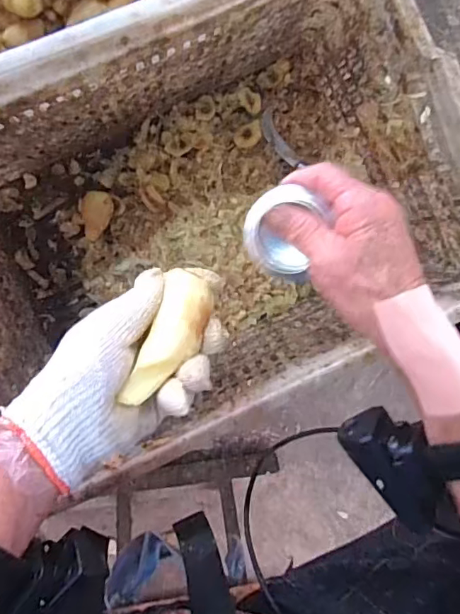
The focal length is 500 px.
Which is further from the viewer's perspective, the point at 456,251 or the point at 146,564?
the point at 146,564

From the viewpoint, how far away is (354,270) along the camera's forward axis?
28.8 centimetres

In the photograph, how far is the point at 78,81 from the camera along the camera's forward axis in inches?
16.06

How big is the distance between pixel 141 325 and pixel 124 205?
14.94 inches

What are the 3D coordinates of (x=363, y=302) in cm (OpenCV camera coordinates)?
(7.5, -0.4, 28.8)

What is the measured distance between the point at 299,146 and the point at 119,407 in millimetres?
468

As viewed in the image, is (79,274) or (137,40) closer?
(137,40)

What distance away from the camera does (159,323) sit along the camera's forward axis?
335mm

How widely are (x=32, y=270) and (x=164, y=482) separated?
346 millimetres

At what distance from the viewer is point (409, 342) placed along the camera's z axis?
0.28 metres

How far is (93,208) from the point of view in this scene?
64.3cm

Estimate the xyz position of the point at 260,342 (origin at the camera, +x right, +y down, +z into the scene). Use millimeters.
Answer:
(35, 38, 605)

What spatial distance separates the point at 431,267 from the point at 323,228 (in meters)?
0.33

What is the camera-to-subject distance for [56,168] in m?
0.65

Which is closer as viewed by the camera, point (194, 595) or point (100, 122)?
point (194, 595)

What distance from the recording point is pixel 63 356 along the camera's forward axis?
315 millimetres

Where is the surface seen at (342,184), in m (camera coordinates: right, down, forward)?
(0.069, -0.076, 0.300)

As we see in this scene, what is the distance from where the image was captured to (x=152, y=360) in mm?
328

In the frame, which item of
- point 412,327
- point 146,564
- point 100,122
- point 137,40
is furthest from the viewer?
point 146,564

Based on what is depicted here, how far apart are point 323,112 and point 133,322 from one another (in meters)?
0.48

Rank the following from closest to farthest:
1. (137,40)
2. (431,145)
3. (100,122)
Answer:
1. (137,40)
2. (431,145)
3. (100,122)

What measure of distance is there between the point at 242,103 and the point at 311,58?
0.370ft

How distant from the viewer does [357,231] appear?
0.29 meters
